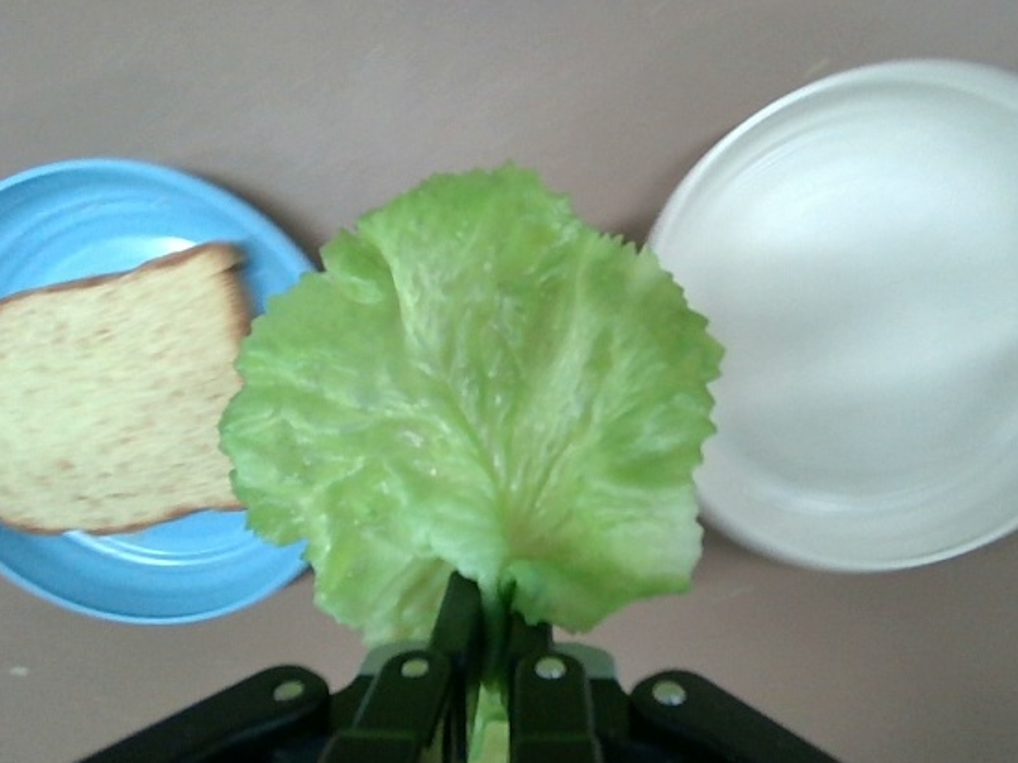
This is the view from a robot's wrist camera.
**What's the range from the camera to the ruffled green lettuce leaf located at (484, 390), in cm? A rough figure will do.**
15cm

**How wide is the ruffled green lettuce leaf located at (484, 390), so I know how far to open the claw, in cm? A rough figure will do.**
11cm

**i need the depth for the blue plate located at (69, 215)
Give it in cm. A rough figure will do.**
30cm

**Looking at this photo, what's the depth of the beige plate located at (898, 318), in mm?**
304mm

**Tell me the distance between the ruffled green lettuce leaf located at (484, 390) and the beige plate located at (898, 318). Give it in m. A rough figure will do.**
0.23m

